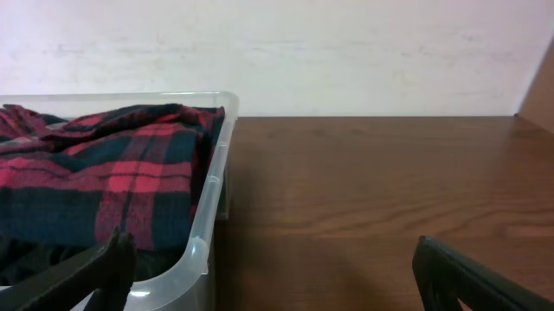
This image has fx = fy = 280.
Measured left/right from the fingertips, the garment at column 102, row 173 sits 10.3 centimeters to the left.
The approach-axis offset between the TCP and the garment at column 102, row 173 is 7.4 centimeters.
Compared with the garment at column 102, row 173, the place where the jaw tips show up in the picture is lower.
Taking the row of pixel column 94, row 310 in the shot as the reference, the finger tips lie above it.
